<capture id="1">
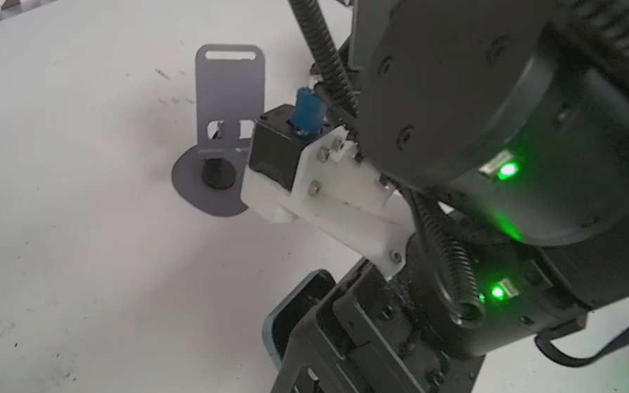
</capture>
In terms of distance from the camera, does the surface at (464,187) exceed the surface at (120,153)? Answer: No.
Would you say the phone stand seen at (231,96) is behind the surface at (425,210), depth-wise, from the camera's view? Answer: Yes.
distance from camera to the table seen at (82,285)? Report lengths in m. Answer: 0.339 m.
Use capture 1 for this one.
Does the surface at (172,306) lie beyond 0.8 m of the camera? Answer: No.
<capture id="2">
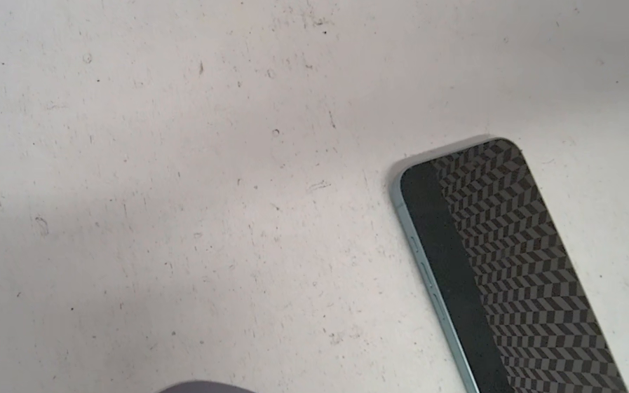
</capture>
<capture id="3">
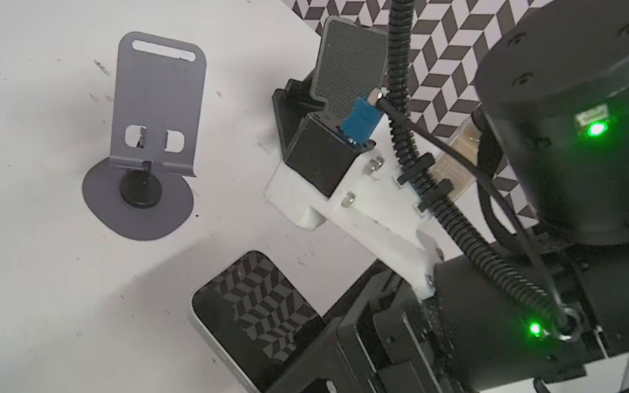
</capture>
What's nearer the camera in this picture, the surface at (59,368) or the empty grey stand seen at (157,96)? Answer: The surface at (59,368).
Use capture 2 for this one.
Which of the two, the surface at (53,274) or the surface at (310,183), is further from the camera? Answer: The surface at (310,183).
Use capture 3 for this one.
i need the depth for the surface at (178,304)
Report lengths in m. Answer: 0.326 m.
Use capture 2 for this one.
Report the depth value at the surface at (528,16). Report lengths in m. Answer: 0.301 m.
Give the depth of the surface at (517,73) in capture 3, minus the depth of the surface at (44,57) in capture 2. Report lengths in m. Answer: -0.054 m.
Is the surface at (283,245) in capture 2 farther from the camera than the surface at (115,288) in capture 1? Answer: No.
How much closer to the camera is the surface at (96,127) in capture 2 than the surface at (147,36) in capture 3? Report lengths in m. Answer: 0.095 m.
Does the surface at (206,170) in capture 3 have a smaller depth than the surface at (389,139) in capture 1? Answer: No.
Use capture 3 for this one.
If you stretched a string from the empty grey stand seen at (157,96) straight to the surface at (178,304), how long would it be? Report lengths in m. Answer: 0.138 m.
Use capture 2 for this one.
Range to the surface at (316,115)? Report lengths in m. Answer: 0.242 m.
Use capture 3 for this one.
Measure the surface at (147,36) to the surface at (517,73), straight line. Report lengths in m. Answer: 0.231 m.
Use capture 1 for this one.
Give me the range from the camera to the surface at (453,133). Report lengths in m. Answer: 0.110 m.
